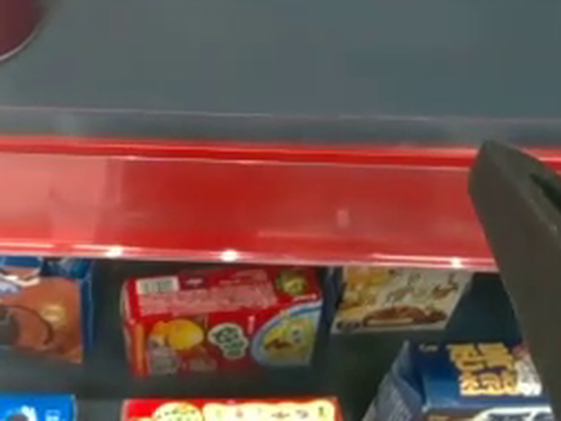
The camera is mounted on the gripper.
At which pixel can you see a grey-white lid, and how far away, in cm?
I don't see any grey-white lid in this image.

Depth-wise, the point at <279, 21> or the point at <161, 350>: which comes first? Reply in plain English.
It's the point at <279, 21>.

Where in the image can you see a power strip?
I can't see the power strip here.

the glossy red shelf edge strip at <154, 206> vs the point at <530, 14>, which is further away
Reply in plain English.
I think the point at <530, 14>.

